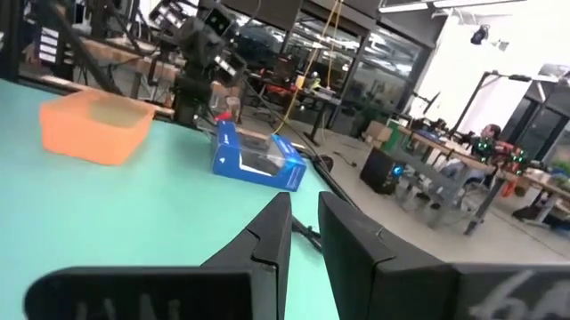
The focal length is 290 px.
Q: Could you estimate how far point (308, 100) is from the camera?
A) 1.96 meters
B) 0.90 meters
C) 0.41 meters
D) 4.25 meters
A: D
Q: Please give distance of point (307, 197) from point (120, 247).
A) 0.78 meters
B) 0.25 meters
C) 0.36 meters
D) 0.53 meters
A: C
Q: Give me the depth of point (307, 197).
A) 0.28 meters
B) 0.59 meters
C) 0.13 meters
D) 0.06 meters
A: B
